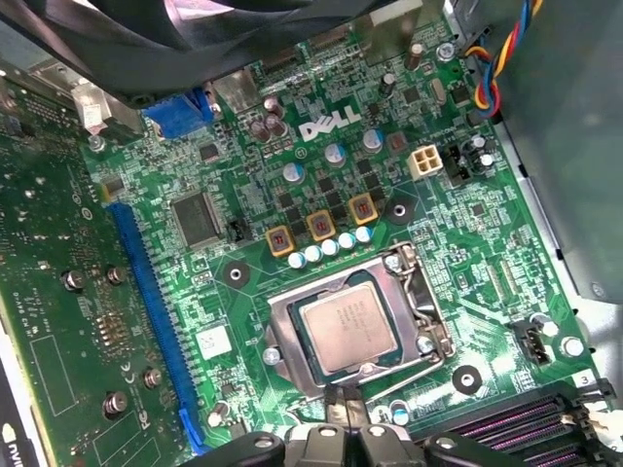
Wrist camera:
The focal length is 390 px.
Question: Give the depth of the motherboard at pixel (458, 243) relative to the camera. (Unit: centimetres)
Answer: 16.0 centimeters.

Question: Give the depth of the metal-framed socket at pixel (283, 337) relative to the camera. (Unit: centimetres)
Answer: 15.9 centimeters.

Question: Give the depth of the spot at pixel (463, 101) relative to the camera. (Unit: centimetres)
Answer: 16.3 centimeters.

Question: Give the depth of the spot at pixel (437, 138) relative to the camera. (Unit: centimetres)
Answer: 16.3 centimeters.

